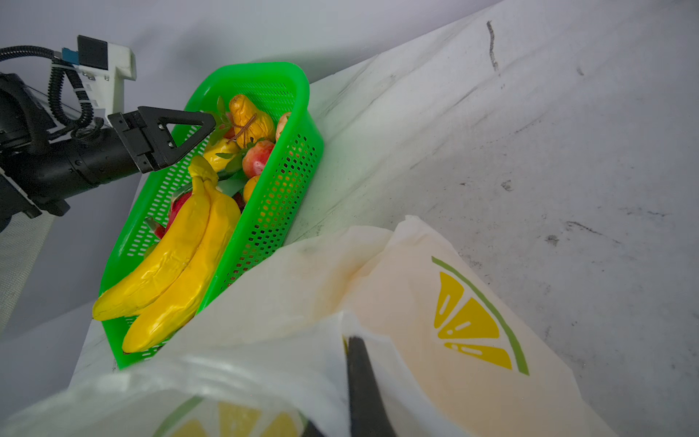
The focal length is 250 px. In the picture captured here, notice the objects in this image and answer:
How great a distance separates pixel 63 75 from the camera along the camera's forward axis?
9.97 inches

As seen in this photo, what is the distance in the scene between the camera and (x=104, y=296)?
262mm

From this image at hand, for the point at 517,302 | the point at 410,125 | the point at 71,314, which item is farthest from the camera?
the point at 71,314

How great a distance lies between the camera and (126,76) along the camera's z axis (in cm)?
28.6

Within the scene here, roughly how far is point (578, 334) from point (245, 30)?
1.645 ft

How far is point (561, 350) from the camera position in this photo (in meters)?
0.177

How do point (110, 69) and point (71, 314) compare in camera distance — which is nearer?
point (110, 69)

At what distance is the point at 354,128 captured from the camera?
337 millimetres

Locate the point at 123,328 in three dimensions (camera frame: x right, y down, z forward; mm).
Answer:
(-279, 138, 308)

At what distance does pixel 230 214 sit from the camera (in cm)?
26.9

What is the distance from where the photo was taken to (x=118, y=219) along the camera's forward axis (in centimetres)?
64.4

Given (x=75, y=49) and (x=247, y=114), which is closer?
(x=247, y=114)

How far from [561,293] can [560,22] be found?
25.1 cm

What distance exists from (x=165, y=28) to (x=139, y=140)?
22.1cm

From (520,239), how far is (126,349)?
0.396 meters

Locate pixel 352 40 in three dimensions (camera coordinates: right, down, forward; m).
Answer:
(0.012, -0.239, 0.368)

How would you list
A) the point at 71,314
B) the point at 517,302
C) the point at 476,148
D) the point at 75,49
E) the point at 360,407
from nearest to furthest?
the point at 360,407, the point at 517,302, the point at 476,148, the point at 75,49, the point at 71,314

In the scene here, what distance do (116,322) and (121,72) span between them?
0.934 ft

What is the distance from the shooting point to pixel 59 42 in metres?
0.414

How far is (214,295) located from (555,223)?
1.013 feet

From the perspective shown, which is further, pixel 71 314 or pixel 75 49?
pixel 71 314

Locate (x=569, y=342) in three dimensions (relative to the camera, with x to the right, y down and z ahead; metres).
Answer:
(0.163, 0.089, 0.177)

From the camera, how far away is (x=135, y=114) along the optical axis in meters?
0.274
